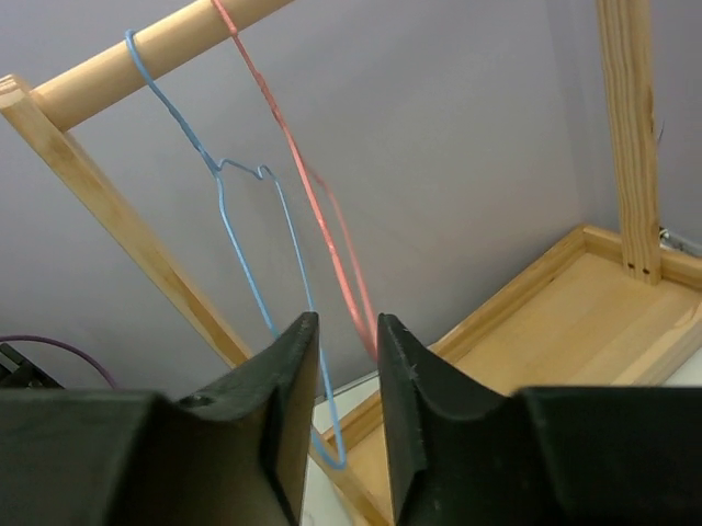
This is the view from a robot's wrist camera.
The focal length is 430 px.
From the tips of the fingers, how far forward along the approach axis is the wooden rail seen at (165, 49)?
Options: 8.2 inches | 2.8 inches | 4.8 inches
8.2 inches
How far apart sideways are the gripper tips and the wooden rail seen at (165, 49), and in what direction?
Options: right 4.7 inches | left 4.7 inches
left 4.7 inches
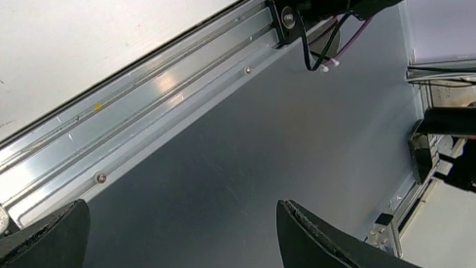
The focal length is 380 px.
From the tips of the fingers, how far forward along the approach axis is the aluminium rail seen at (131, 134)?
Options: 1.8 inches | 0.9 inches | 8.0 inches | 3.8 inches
8.0 inches
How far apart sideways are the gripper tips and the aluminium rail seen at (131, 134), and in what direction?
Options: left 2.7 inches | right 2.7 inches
left 2.7 inches
